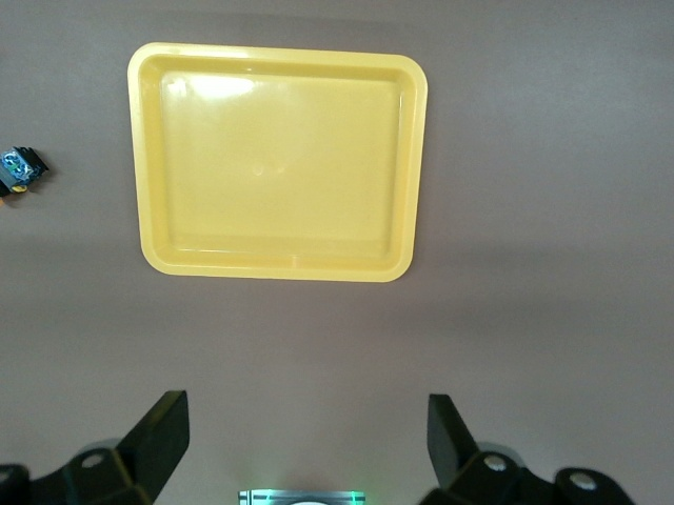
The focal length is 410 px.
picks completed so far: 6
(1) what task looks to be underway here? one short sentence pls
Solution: No clear task is underway; the gripper is open and holding nothing visible.
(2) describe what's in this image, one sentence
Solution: An empty yellow rectangular tray sits on a grey surface, with a small dark blue object partly in view at the left edge and black gripper fingers at the bottom.
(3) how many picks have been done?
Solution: 6 picks
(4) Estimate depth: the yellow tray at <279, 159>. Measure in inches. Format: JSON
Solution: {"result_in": 19.7}
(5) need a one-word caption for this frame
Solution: Tray
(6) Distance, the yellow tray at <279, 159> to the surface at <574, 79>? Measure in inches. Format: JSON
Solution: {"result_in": 14.4}
